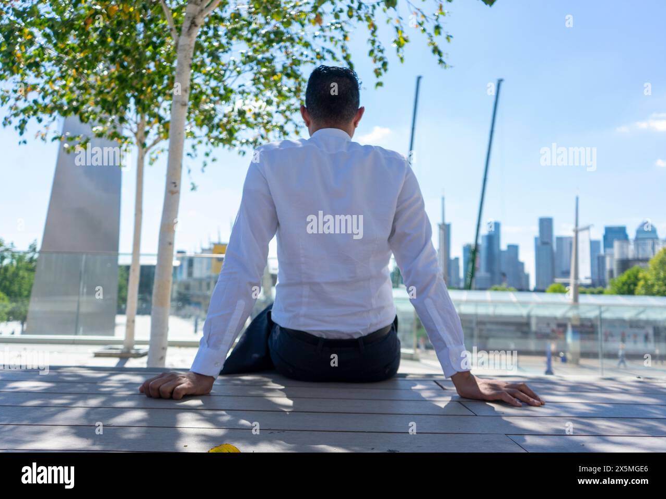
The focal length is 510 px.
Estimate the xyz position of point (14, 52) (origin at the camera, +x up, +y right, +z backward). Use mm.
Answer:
(2046, -3309, -5305)

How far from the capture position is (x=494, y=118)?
94.2 feet

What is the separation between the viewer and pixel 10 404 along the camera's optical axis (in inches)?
64.1

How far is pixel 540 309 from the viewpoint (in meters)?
13.4

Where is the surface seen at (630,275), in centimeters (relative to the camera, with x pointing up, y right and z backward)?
(-322, 3626, -6193)

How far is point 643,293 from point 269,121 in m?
59.3

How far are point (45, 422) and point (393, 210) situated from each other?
1.35m

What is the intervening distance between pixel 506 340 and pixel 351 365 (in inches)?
539

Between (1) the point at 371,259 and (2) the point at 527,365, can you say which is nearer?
(1) the point at 371,259

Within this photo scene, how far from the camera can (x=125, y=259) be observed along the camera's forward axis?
10563mm

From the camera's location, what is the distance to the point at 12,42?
16.8 ft

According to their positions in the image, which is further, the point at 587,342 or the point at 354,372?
the point at 587,342

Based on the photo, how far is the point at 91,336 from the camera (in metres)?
10.5

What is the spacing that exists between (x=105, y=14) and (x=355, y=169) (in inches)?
178

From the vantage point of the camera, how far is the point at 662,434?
57.4 inches

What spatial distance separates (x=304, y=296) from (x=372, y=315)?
29 centimetres

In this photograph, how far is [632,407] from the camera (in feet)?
6.08

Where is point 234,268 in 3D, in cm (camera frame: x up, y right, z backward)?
(-7, -37, -192)

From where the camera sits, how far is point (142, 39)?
6157 millimetres

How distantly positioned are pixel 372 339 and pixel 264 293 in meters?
8.68

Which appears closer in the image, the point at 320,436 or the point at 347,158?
the point at 320,436

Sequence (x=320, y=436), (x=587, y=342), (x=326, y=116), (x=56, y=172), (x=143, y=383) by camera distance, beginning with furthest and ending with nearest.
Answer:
1. (x=56, y=172)
2. (x=587, y=342)
3. (x=326, y=116)
4. (x=143, y=383)
5. (x=320, y=436)

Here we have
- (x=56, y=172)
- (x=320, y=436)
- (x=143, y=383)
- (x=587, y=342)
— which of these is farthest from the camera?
(x=56, y=172)
